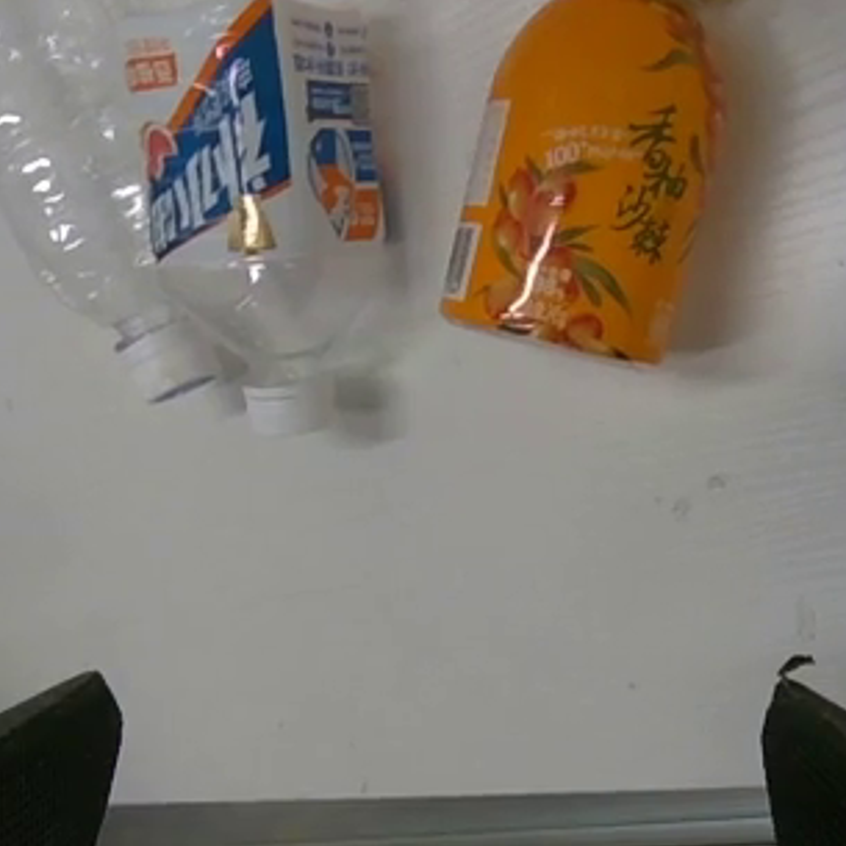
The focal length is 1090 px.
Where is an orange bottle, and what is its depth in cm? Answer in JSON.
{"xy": [603, 126], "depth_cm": 26.5}
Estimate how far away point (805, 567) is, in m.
0.338
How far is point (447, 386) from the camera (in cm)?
37.9
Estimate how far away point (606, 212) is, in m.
0.269
